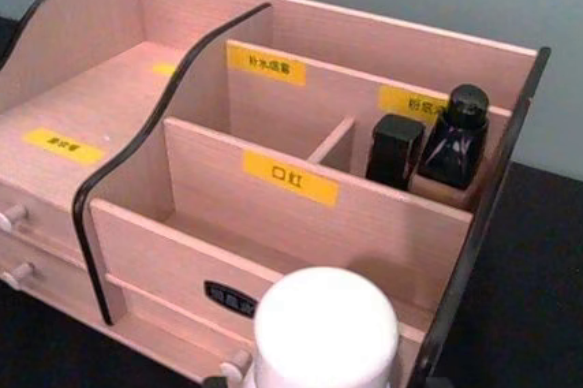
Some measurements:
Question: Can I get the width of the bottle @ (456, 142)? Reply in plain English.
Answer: I'd put it at 2.2cm.

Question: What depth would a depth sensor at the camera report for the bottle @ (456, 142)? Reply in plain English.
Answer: It's 22.9cm away.

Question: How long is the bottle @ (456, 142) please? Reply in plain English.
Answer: close to 4.3cm

